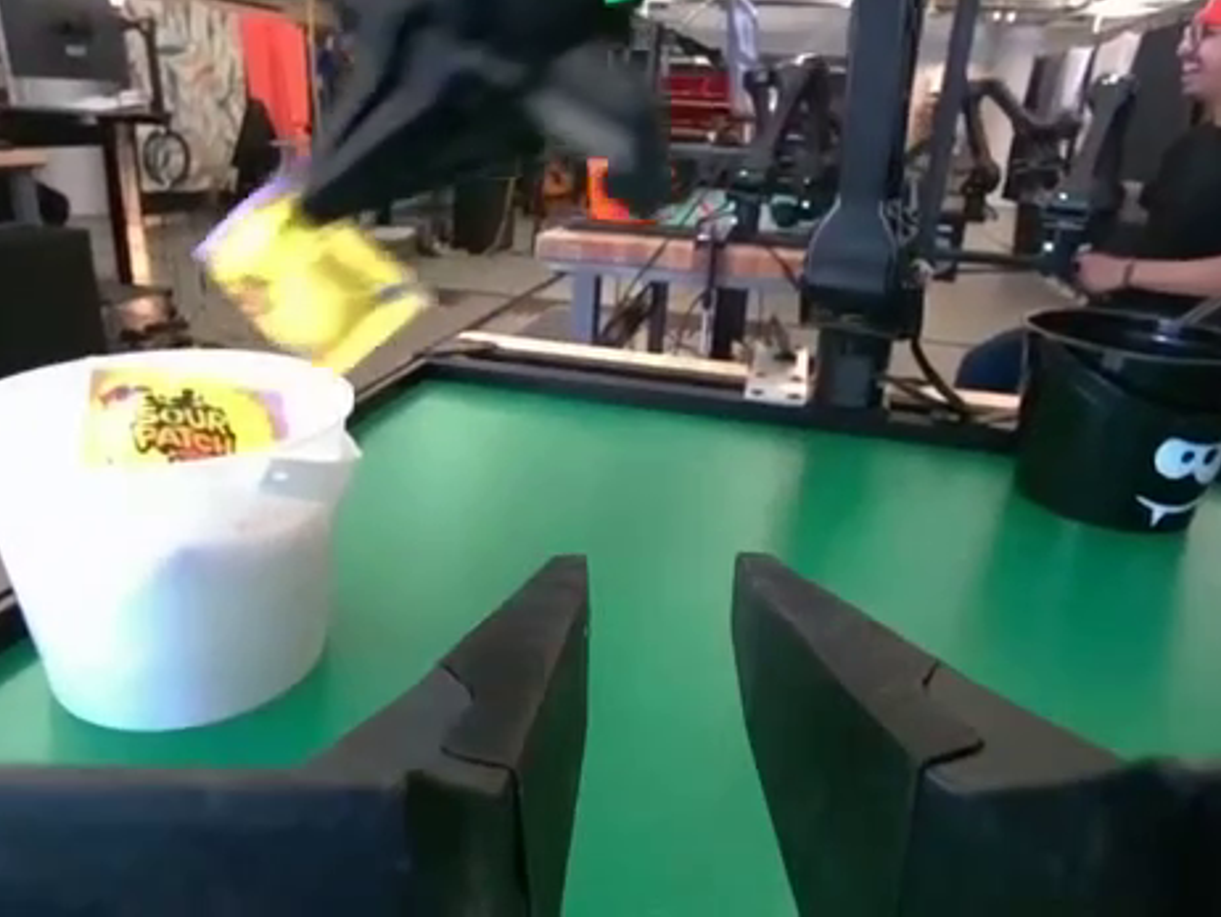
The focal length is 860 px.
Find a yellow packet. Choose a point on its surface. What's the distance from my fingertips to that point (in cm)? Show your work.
Where the fingertips would meet: at (672, 599), depth ≈ 11.0 cm
Yellow packet: at (313, 268), depth ≈ 30.2 cm
Forward = object depth - fingertip depth = 30.2 - 11.0 = 19.2 cm
Right of the fingertips ≈ -10.9 cm
Down from the fingertips ≈ -8.3 cm
Total distance = √(forward² + right² + down²) = √(19.2² + (-10.9)² + (-8.3)²) = 23.6 cm
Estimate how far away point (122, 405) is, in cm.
33.3
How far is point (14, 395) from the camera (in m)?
0.325
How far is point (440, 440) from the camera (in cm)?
63.2
